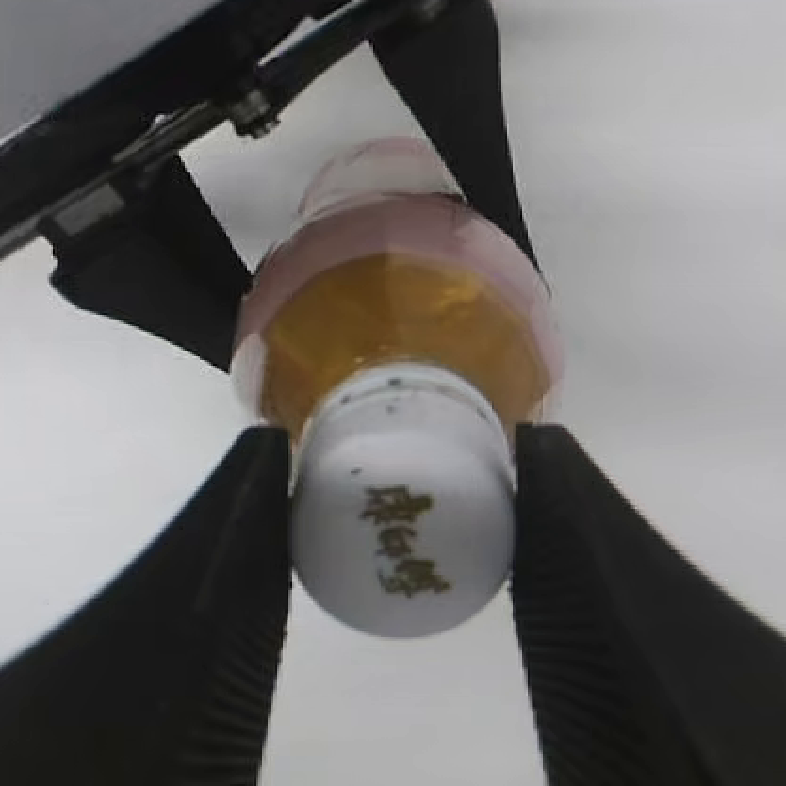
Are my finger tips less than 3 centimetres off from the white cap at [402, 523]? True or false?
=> True
